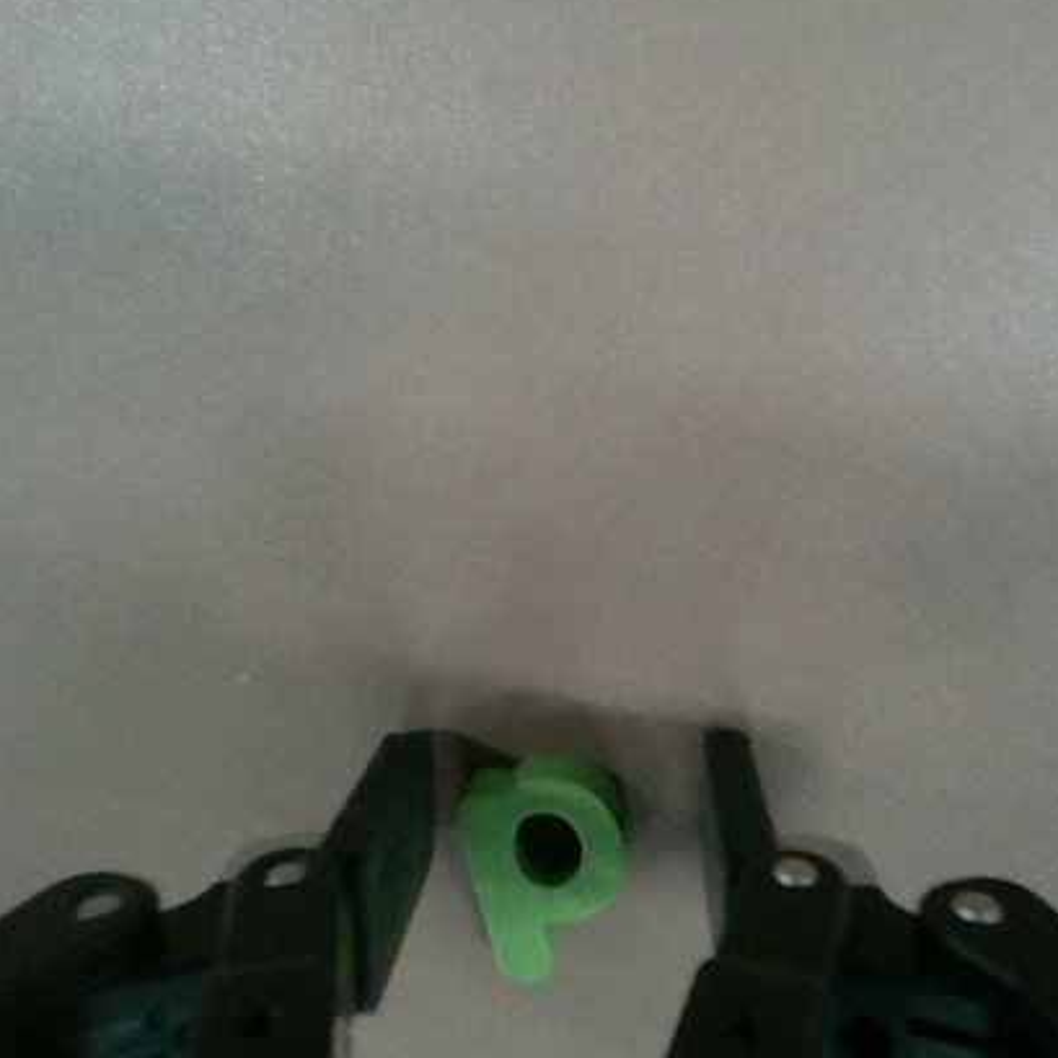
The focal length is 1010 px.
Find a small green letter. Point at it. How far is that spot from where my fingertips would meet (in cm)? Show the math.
Where the fingertips would meet: at (560, 827), depth ≈ 16.4 cm
Small green letter: at (544, 818), depth ≈ 15.5 cm
Ahead = object depth - fingertip depth = 15.5 - 16.4 = -0.9 cm
Right of the fingertips ≈ -0.2 cm
Down from the fingertips ≈ -0.5 cm
Distance = √(ahead² + right² + down²) = √((-0.9)² + (-0.2)² + (-0.5)²) = 1.0 cm
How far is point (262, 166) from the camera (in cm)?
14.5
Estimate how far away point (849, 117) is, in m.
0.139
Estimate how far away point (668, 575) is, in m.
0.150
